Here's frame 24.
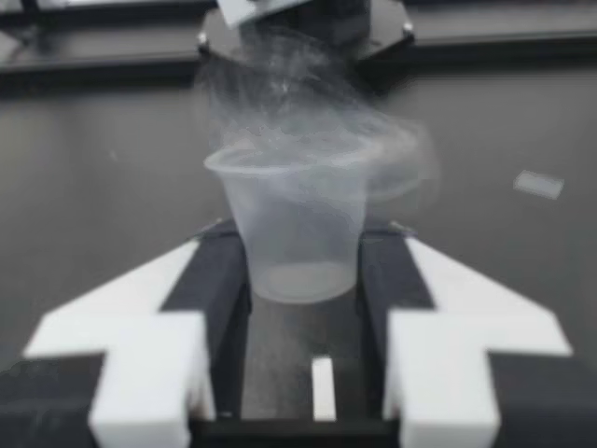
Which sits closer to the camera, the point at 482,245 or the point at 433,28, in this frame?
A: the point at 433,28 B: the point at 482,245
B
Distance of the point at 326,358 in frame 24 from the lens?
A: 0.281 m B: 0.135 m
A
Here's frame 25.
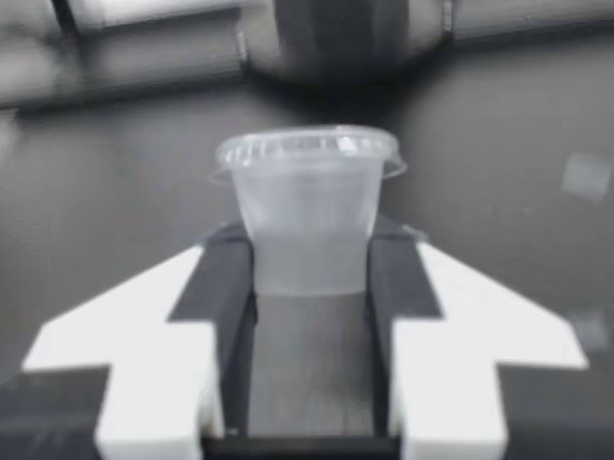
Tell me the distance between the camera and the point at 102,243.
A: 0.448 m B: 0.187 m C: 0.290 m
A
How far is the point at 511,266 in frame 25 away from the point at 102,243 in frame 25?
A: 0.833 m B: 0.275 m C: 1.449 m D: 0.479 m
B
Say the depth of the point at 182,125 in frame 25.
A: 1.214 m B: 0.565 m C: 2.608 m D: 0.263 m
B
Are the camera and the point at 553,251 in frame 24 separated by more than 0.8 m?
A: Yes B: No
B
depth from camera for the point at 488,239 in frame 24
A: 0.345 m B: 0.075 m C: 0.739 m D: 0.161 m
A
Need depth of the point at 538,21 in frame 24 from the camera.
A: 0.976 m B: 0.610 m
B
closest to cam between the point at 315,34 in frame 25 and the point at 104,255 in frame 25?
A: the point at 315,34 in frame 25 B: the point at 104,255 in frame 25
B
